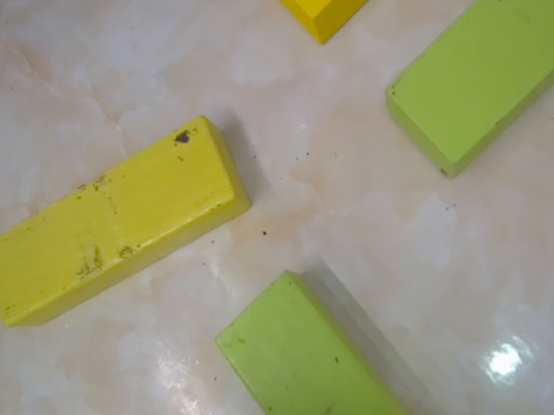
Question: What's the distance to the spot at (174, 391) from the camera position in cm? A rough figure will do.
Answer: 15

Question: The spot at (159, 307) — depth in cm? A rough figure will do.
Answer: 15

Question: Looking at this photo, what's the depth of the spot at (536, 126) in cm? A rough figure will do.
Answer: 13

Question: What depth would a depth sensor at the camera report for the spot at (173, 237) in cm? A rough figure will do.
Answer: 15

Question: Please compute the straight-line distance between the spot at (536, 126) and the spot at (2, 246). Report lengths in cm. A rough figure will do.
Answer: 18

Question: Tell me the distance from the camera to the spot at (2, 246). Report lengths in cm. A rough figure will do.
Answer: 16

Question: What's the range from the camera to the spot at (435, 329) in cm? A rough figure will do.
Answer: 12

